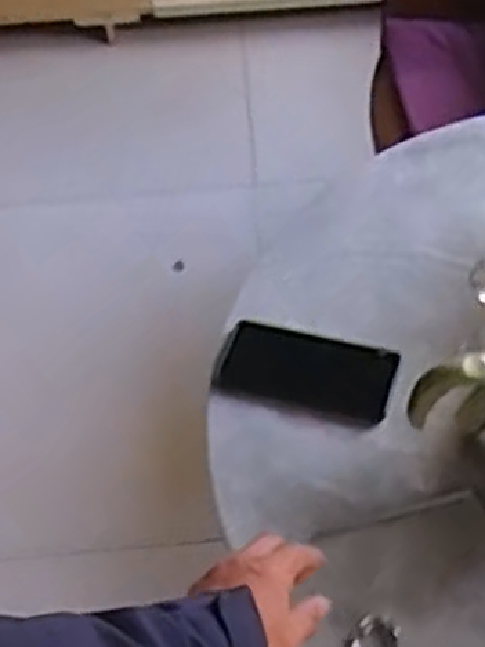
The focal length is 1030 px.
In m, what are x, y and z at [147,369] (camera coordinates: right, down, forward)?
(-0.191, 0.095, 2.084)

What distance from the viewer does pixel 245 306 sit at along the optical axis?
102.2 centimetres

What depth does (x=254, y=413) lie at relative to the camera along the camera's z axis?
0.935 meters

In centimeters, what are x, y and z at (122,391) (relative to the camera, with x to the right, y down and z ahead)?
(-24.3, 14.0, 209.7)

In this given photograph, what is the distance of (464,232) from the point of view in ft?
3.494

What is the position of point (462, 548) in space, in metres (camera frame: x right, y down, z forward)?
(0.188, 0.192, 0.854)

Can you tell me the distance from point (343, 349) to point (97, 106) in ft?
4.711

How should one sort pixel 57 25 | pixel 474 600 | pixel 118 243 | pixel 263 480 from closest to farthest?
pixel 474 600 < pixel 263 480 < pixel 118 243 < pixel 57 25

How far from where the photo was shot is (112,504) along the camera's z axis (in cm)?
212.0

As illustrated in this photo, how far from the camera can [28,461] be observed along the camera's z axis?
84.64 inches

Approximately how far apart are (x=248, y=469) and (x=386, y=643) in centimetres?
20.3

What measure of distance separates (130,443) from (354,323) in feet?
3.850

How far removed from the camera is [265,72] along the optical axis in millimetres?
2212

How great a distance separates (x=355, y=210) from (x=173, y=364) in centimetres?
103.4

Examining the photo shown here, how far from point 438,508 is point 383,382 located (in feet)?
0.440

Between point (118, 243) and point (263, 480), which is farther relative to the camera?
point (118, 243)

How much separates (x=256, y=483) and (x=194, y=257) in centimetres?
117.5

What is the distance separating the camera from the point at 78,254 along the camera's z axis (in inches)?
82.98

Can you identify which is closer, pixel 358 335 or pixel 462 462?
pixel 462 462

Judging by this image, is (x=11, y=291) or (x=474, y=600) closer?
(x=474, y=600)

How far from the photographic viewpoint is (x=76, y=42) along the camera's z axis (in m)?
2.353

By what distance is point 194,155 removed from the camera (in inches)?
84.82

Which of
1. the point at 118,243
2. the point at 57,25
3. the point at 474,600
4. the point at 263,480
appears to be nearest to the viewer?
the point at 474,600
